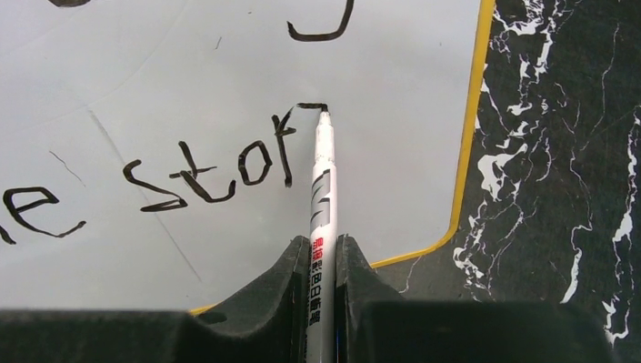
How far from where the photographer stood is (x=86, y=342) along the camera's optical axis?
0.112ft

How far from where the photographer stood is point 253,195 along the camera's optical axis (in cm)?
21.0

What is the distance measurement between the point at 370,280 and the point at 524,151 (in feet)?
0.952

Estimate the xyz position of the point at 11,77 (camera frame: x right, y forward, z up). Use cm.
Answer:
(-11.0, 14.9, 3.7)

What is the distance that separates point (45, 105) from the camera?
0.516ft

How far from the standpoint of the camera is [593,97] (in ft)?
1.122

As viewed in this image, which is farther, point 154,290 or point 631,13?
point 631,13

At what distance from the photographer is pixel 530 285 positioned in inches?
12.20

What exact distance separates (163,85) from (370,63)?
0.277 ft

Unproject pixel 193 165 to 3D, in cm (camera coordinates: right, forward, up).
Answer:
(-5.9, 19.0, 0.8)

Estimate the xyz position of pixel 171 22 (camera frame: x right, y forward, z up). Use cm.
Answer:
(-5.3, 14.5, 5.6)

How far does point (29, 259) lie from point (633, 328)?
16.91 inches

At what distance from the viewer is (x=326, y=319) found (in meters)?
0.110

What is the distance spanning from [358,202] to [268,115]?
8.0 cm

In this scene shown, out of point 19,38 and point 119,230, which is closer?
point 19,38

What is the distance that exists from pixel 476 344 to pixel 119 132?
17.3cm

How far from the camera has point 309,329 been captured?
4.30 inches

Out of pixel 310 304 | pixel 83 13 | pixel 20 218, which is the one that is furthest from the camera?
pixel 20 218

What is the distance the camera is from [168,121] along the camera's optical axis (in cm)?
17.2

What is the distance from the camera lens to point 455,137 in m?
0.208

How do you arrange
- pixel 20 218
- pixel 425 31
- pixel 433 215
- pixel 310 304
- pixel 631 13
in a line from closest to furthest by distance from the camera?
1. pixel 310 304
2. pixel 425 31
3. pixel 20 218
4. pixel 433 215
5. pixel 631 13

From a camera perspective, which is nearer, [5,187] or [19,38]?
[19,38]

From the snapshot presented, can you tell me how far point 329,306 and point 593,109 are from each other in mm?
346
